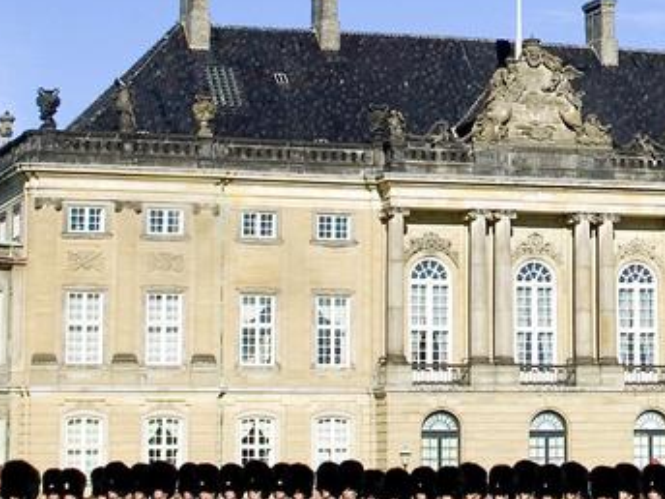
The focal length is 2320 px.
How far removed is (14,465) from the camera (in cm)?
2750

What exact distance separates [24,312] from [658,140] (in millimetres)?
20022

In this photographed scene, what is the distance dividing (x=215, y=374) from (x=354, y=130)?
864 cm

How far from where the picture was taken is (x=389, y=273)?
63.8 meters

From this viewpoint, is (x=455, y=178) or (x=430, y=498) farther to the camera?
(x=455, y=178)

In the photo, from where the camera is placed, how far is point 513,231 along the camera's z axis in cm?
6507

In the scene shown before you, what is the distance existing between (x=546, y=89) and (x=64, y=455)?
16.8 metres

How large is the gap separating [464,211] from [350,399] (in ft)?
19.9

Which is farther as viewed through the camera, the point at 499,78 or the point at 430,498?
the point at 499,78

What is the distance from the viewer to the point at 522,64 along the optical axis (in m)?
65.0

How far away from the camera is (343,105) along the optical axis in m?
67.2

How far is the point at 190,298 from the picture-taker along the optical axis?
6291 centimetres

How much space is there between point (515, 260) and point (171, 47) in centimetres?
1176

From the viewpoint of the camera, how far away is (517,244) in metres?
65.2

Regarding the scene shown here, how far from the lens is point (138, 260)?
62447 mm

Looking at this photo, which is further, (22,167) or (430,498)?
(22,167)

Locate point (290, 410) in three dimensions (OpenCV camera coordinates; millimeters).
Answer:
(-1132, 4407, 63701)

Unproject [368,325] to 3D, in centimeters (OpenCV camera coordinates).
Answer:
(99, 212, 6455)

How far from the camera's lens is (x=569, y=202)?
64804 mm

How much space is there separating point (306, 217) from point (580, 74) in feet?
30.6

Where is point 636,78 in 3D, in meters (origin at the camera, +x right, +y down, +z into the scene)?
(9.39, -5.28, 71.27)
